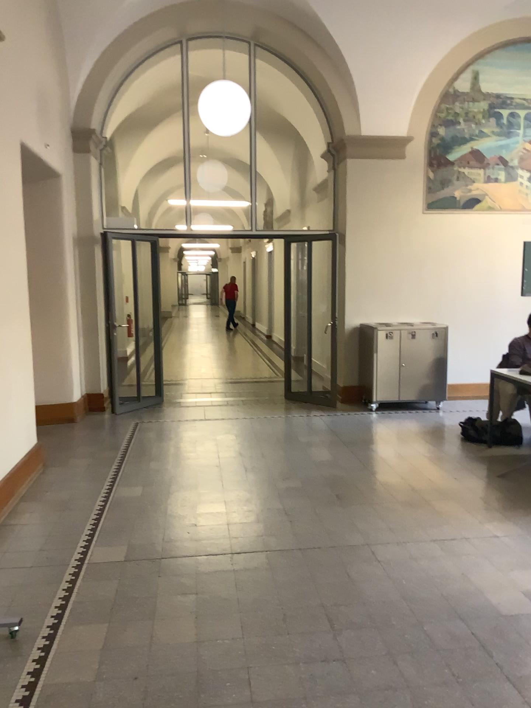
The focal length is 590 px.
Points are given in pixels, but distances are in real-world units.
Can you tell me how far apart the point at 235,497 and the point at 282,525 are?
1.85 feet

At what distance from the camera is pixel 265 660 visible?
240cm

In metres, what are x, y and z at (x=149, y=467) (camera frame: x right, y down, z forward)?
(-0.94, 0.99, 4.78)

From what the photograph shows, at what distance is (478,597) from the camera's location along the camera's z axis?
2842mm

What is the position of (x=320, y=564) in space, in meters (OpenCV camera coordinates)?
(0.31, 1.19, 3.20)

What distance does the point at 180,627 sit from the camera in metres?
2.63

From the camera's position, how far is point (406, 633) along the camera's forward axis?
2.57 m

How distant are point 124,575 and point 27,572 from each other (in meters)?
0.52

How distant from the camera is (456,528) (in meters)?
3.63

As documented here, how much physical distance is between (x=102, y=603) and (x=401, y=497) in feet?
7.16

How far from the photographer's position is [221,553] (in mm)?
3344

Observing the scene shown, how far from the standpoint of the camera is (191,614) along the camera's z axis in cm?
274

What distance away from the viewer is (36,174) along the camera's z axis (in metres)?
4.75

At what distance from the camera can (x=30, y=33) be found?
455cm

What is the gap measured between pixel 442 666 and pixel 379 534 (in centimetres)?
122

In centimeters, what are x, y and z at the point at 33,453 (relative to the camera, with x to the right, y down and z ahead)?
(-179, 83, 453)
